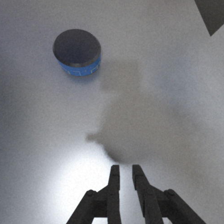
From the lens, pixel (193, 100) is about 9 inches away.
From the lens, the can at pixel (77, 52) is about 8 inches away.
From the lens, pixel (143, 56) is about 10 inches away.
